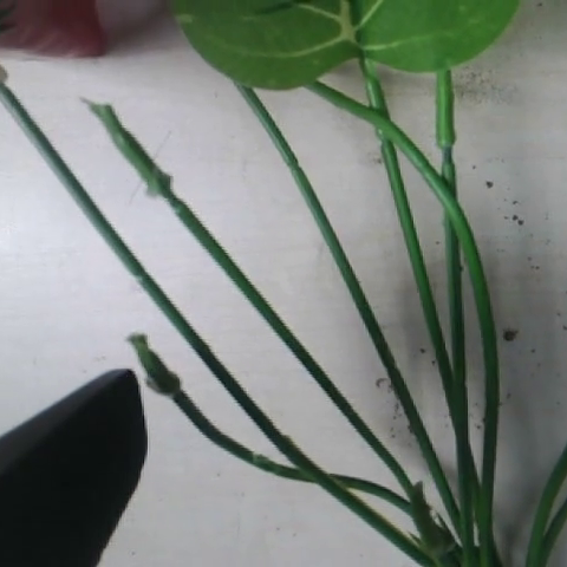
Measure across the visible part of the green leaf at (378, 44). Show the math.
Actual size ≈ 5.7 cm
Edge pixels: (191, 44), (489, 44)
Size in the image = 489 - 191 = 298 px
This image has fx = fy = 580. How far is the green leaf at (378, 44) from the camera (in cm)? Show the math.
Distance from the camera = focal length · actual size / size in the image = 580 · 5.7 / 298 = 11.1 cm
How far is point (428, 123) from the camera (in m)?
0.17
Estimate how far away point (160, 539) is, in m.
0.20
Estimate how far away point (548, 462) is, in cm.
17.7
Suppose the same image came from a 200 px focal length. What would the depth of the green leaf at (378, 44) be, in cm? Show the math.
Distance from the camera = focal length · actual size / size in the image = 200 · 5.7 / 298 = 3.8 cm
